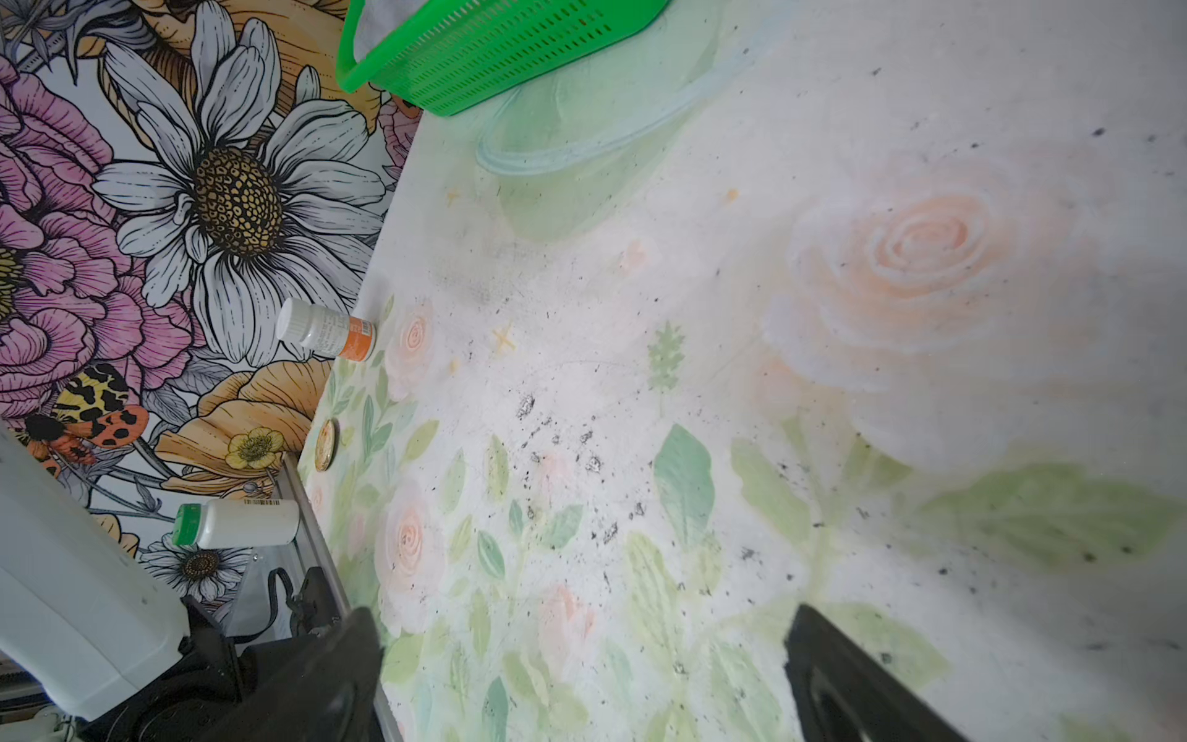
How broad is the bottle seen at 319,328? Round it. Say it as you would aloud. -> Five centimetres
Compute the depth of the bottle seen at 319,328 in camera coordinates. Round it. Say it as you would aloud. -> Forty-two centimetres
